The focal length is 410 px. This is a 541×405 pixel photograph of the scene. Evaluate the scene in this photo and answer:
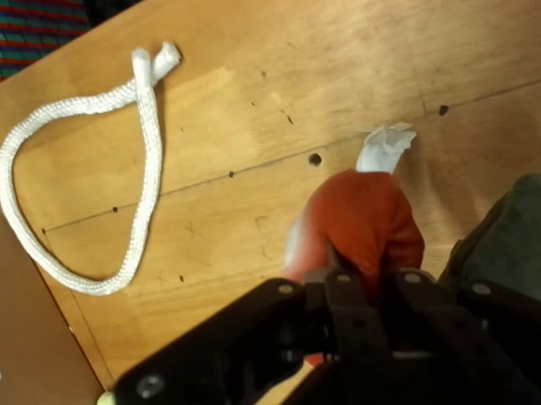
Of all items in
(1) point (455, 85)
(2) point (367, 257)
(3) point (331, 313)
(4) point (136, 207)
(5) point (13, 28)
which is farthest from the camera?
(5) point (13, 28)

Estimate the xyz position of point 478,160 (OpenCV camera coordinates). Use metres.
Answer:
(0.132, -0.027, 0.260)

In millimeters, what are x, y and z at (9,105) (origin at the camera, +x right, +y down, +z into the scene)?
(-252, -94, 405)

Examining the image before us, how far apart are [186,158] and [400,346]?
25.9 cm

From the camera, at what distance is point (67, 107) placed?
36.0 centimetres

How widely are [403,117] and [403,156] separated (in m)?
0.026

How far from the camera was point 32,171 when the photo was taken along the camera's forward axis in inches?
16.48

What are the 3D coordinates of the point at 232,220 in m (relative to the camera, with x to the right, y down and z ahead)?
(-0.032, 0.015, 0.346)

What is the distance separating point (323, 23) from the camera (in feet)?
0.896

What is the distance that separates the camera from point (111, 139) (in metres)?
0.370

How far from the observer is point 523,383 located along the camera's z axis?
75mm

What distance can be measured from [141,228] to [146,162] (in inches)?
2.46

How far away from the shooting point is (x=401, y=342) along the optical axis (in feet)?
0.410

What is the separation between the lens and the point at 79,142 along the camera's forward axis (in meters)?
0.385

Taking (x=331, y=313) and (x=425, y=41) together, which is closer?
(x=331, y=313)

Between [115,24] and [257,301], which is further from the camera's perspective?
[115,24]

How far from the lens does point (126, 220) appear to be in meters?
0.390

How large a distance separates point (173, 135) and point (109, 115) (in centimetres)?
6.6

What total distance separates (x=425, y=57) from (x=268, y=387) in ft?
0.729

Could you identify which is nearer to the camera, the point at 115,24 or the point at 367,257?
the point at 367,257

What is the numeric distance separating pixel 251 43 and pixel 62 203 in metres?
0.255

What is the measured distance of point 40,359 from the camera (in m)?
0.427

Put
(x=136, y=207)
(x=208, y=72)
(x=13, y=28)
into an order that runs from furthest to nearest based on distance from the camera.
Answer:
(x=13, y=28), (x=136, y=207), (x=208, y=72)
